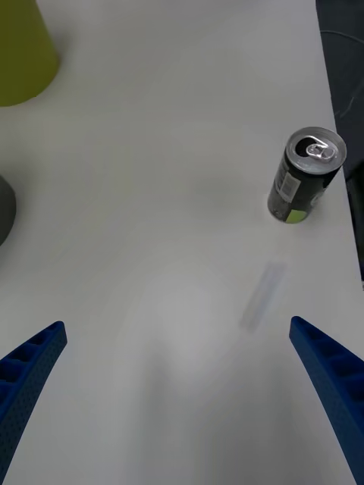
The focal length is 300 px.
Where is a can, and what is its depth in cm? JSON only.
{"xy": [309, 162], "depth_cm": 26.6}
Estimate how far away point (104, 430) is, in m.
0.30
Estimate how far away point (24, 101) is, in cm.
47.8
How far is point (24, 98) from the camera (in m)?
0.47
